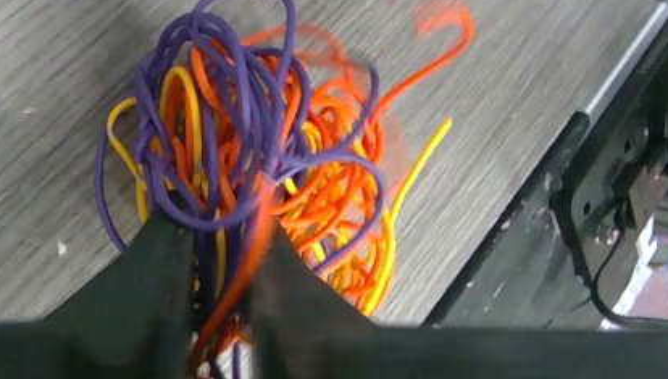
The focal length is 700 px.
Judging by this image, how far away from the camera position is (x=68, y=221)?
156 mm

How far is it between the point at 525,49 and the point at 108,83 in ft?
0.58

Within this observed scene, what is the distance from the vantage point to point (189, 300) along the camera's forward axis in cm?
9.7

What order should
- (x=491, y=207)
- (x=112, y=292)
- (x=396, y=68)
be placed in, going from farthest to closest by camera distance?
1. (x=491, y=207)
2. (x=396, y=68)
3. (x=112, y=292)

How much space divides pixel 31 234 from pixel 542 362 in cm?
13.8

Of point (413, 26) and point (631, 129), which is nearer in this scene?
point (413, 26)

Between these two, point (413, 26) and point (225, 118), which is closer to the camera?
point (225, 118)

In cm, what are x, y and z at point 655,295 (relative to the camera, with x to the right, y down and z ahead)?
(17.7, 5.8, 42.1)

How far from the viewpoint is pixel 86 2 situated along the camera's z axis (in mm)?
147

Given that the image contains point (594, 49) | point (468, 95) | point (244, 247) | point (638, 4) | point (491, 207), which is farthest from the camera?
point (638, 4)

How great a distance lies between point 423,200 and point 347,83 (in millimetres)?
64

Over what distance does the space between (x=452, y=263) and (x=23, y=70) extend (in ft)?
0.59

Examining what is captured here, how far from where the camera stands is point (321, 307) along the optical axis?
0.09 metres

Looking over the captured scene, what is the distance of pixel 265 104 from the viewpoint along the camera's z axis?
0.425 ft

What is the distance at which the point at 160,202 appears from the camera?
0.13 m

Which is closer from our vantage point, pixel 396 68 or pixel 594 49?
pixel 396 68

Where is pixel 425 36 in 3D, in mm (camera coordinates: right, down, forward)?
(30, -51, 234)

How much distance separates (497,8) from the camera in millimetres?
260

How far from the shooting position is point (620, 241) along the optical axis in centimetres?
35.2

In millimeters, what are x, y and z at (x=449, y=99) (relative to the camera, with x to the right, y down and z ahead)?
(40, -32, 251)

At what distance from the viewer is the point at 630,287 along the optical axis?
0.39 meters

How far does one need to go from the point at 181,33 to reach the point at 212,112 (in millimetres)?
21

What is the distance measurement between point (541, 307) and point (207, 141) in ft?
0.78
